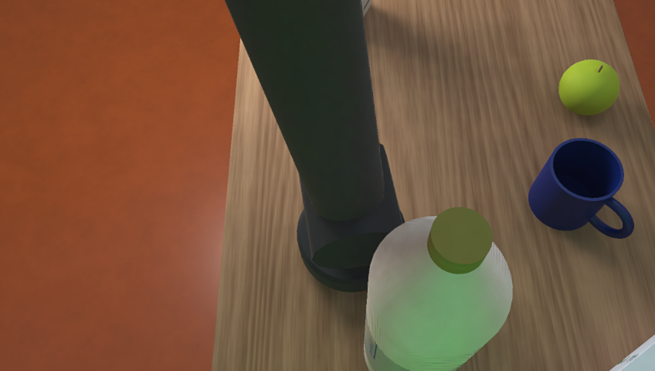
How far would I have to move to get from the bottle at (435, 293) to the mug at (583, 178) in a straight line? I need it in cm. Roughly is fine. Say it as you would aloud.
thirty-nine centimetres
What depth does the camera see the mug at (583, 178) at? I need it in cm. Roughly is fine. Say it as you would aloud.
sixty-one centimetres
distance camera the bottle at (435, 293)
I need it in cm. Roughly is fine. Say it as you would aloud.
twenty-nine centimetres
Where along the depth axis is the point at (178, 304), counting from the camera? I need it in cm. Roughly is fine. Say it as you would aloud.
one hundred twenty-seven centimetres
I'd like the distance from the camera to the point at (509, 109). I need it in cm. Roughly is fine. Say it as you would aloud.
sixty-seven centimetres
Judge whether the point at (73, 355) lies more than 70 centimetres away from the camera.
yes
